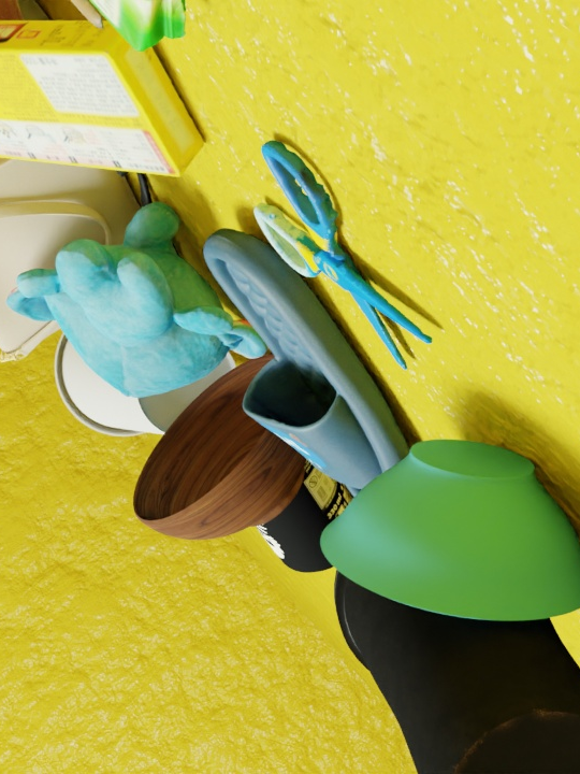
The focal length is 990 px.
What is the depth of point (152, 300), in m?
0.587
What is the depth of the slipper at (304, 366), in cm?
56.1
